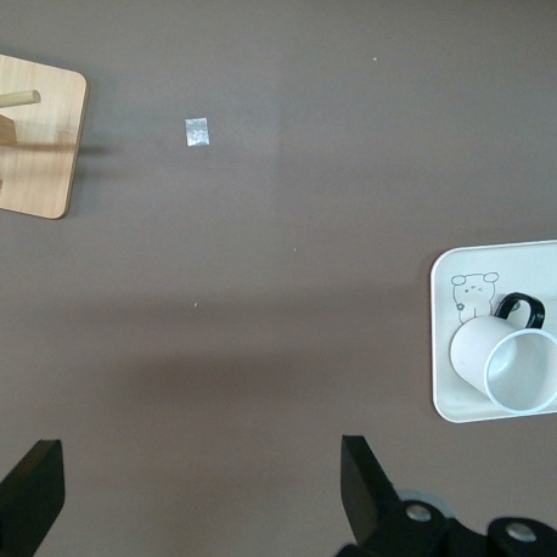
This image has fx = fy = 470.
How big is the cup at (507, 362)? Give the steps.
True size ≈ 9.7 cm
Opposite edges: (473, 385), (551, 335)
Apparent size = sqrt((551 - 473)^2 + (385 - 335)^2) = 93 px
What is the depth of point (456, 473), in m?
0.60
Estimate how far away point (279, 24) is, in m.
0.51
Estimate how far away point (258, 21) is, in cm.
50.9
